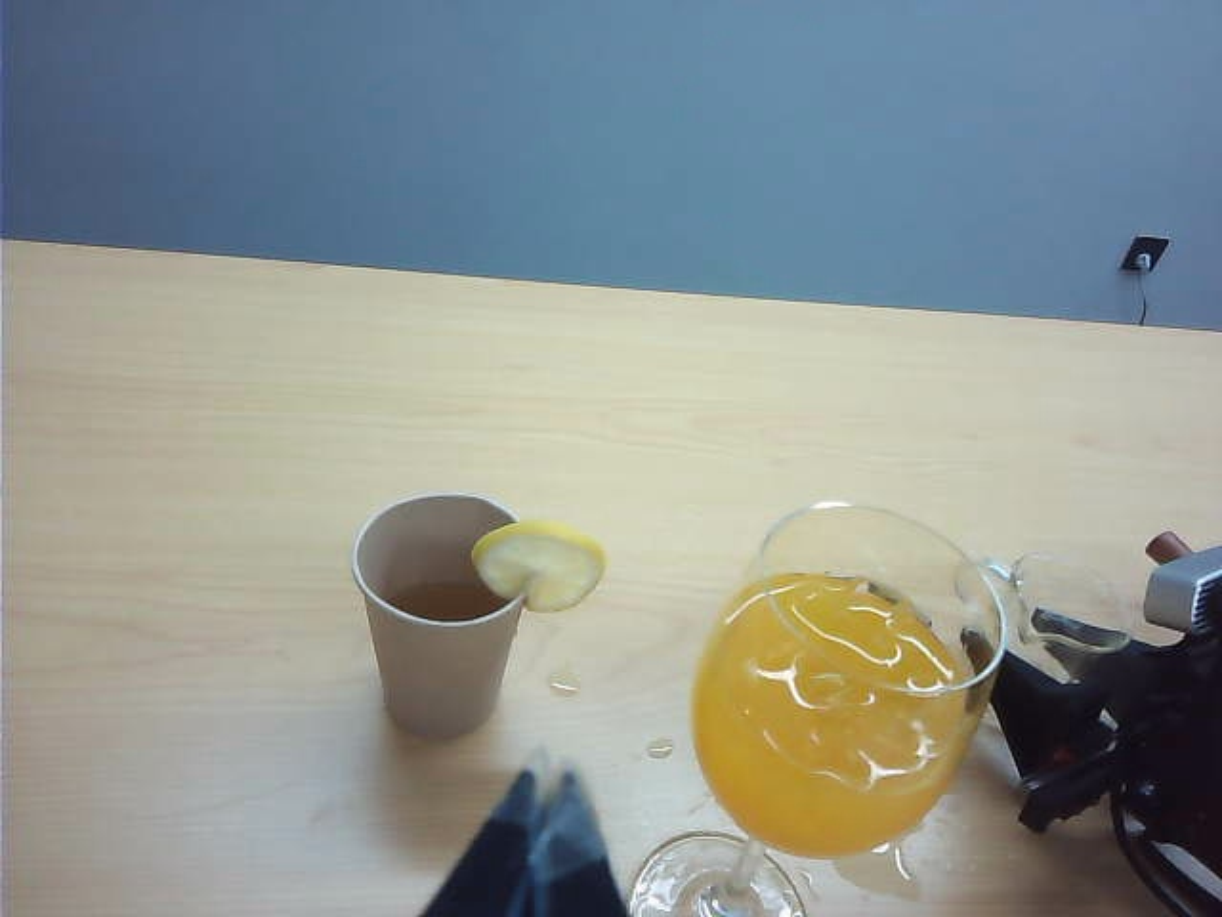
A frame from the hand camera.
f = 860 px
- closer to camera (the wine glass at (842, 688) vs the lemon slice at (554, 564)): the wine glass
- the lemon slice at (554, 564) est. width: 2 in
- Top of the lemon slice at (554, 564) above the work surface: 5 in
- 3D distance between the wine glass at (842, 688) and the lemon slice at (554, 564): 6 in
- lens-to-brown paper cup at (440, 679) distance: 14 in
